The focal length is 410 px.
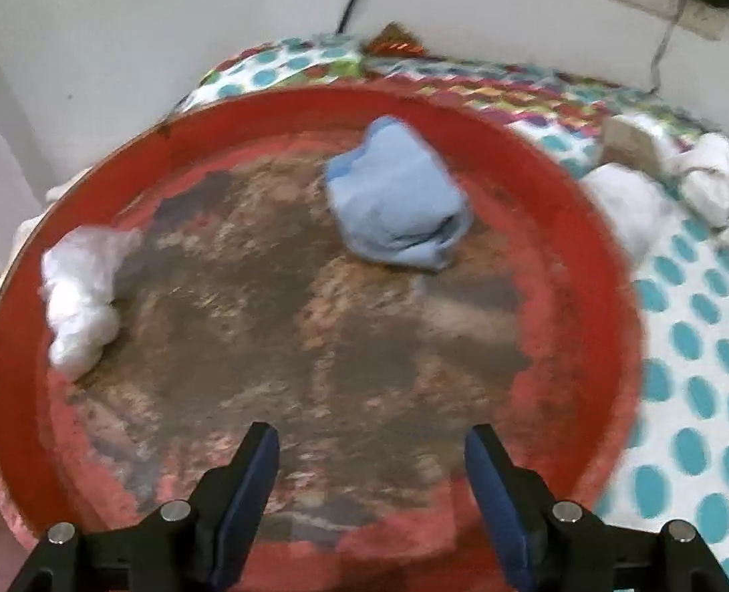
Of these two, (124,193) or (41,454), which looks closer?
(41,454)

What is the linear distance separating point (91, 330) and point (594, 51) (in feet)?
1.747

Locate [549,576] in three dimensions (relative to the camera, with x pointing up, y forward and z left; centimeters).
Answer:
(-5.1, 5.7, -3.4)

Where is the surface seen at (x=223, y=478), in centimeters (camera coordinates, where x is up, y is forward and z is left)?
(-4.2, 8.5, 3.3)

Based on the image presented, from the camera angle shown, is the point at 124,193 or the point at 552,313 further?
the point at 124,193

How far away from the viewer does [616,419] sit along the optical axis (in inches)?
4.43

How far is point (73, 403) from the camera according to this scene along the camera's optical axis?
161mm

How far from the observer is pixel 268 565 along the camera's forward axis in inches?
4.78

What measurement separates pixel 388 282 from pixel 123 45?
0.531m

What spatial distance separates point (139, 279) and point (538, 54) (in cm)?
45.8

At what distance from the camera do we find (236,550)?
0.071 m

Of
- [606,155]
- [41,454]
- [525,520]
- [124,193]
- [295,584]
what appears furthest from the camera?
[124,193]

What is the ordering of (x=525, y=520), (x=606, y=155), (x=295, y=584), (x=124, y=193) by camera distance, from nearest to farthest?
(x=525, y=520) < (x=295, y=584) < (x=606, y=155) < (x=124, y=193)

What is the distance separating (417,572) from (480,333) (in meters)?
0.106

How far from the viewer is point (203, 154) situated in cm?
27.3

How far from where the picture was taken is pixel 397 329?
0.601 ft

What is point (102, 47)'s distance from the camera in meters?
0.413

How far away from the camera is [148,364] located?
0.573 ft

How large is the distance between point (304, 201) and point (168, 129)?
12.0cm

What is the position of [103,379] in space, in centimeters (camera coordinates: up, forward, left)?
(-3.9, 16.9, 12.8)

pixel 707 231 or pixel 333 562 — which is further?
pixel 707 231

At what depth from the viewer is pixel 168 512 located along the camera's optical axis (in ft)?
0.228

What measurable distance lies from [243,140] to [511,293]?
21.6 cm
